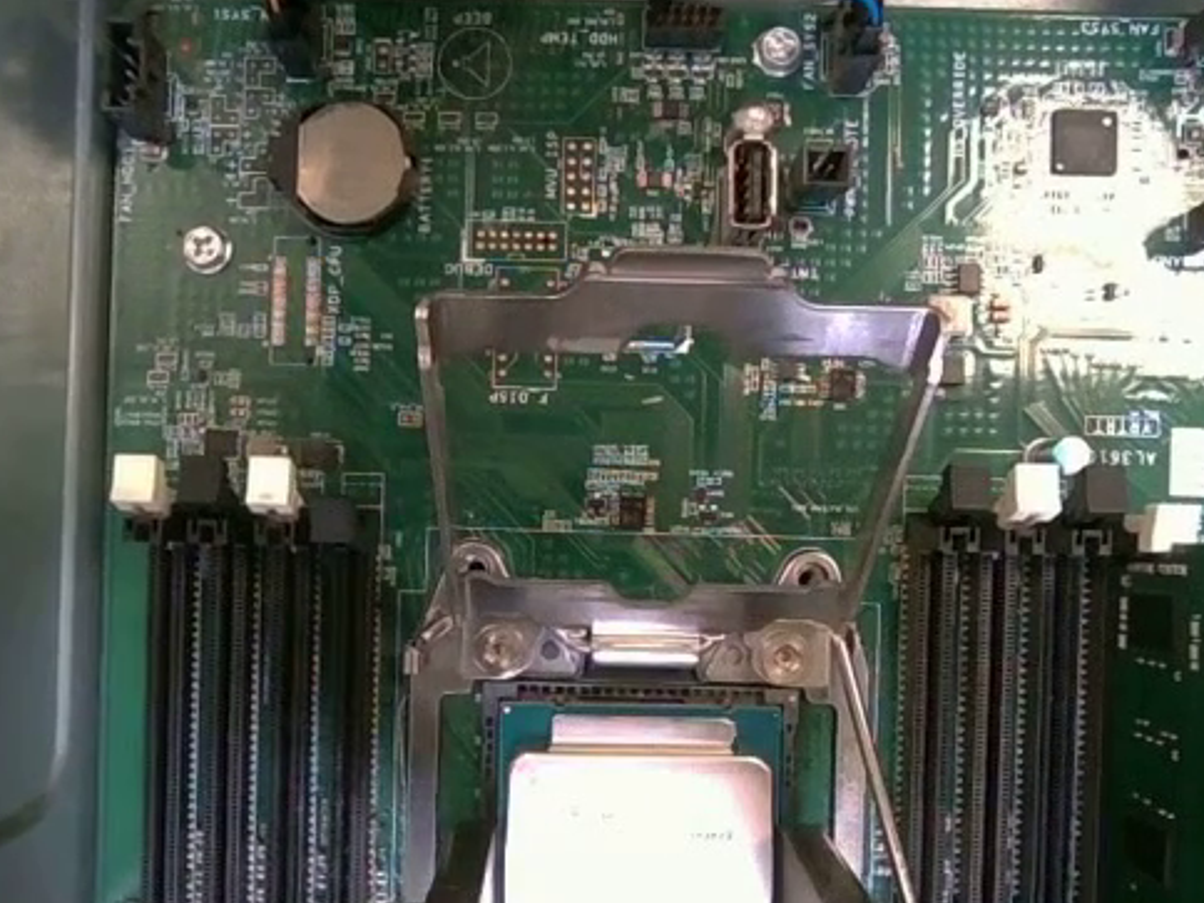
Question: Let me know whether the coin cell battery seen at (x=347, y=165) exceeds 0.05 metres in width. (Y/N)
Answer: N

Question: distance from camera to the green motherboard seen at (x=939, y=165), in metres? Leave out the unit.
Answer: 0.164

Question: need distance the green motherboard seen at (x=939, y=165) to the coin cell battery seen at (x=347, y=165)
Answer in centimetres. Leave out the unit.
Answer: 9.9

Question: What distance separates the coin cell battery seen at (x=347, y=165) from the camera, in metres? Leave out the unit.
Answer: 0.160

